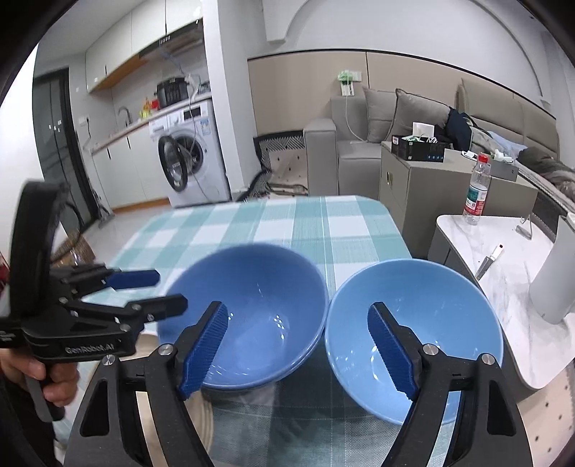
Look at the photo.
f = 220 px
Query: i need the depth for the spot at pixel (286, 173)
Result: 202.8 cm
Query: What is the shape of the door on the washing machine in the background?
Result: The door of the washing machine is round.
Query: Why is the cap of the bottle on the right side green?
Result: The cap of the bottle is not green; it is red.
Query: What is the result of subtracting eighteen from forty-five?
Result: Twenty-seven
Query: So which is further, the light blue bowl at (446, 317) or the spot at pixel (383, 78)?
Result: the spot at pixel (383, 78)
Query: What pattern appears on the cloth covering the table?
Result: The cloth has a checked pattern.
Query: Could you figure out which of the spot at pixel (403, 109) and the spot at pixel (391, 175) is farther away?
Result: the spot at pixel (403, 109)
